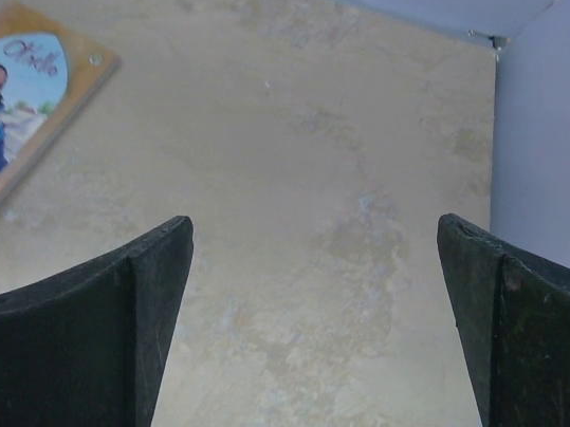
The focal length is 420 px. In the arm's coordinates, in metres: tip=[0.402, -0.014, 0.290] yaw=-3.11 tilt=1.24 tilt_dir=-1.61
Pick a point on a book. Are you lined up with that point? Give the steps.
Book: at (36, 70)
Spot straight below the gripper: (257, 287)
Error right in the image ≈ -0.232 m
Error up in the image ≈ 0.206 m
Image right, in the arm's axes = (cos(yaw), sin(yaw)) = (cos(-3.11), sin(-3.11)) = (-1.000, -0.032)
Image up, in the arm's axes = (-sin(yaw), cos(yaw)) = (0.032, -1.000)
Move = error right × image right + error up × image up = -0.232 × (-1.000, -0.032) + 0.206 × (0.032, -1.000) = (0.239, -0.199) m
Goal = tip + move = (0.402, -0.014) + (0.239, -0.199) = (0.641, -0.213) m
Distance to move = √(0.239² + (-0.199)²) = 0.311 m
Lined up (within 0.02 m)? 0.311 ≥ 0.02, so no
